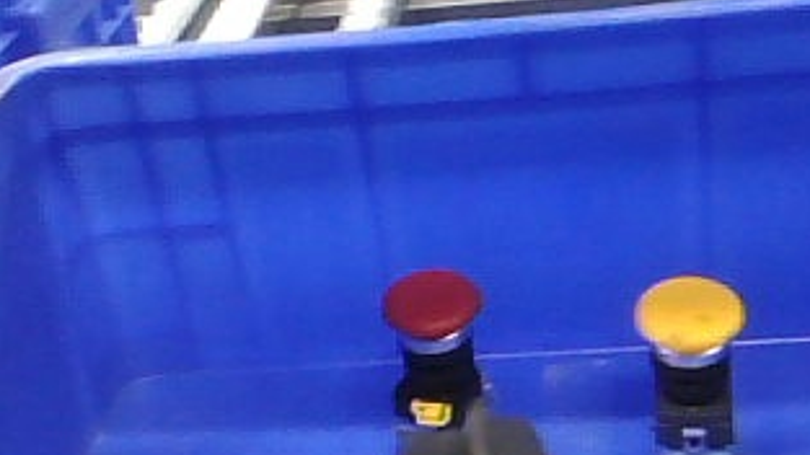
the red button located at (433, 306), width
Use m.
~0.037m
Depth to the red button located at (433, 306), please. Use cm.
~47.9cm
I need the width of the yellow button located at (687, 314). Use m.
~0.038m
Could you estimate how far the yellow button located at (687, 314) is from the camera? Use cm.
~45.3cm
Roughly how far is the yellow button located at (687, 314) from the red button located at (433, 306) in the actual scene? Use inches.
~3.7in
